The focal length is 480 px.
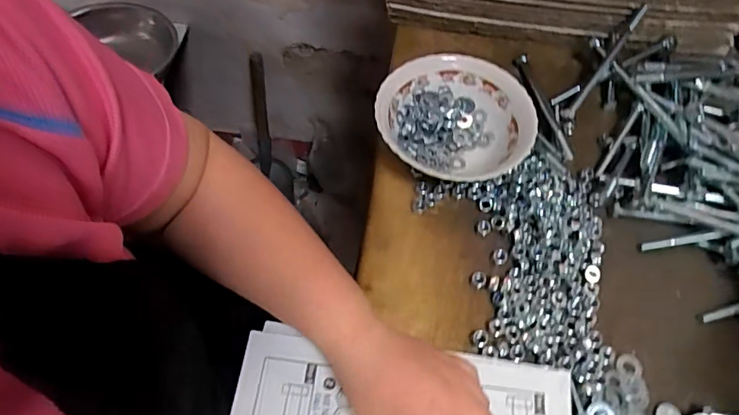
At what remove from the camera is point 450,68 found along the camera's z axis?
487mm

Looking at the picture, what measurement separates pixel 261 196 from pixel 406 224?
0.492ft

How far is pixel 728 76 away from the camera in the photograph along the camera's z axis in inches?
21.09

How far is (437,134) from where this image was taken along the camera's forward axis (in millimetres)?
476

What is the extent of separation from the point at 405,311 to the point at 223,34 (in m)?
0.758

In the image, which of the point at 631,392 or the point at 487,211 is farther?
the point at 487,211

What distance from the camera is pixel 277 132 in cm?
119.7

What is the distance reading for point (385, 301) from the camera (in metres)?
0.405

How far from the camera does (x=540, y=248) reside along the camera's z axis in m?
0.420

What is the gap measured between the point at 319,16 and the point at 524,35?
439 mm

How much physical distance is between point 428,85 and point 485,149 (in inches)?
3.49

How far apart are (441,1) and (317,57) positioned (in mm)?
452

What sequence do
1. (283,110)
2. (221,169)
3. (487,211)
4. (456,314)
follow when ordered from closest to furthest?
(221,169) → (456,314) → (487,211) → (283,110)

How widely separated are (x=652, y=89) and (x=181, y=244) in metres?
0.491

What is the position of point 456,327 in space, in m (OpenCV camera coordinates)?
(0.072, 0.099, 0.395)

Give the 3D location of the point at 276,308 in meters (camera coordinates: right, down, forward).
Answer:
(-0.067, 0.073, 0.343)

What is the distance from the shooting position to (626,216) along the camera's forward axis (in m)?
0.453

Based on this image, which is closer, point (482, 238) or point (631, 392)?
point (631, 392)

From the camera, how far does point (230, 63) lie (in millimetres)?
1012

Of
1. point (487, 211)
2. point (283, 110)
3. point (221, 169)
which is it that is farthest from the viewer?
point (283, 110)

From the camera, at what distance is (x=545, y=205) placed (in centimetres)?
43.3

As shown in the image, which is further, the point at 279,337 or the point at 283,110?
the point at 283,110

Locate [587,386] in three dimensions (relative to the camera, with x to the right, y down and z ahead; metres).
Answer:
(0.167, 0.137, 0.364)
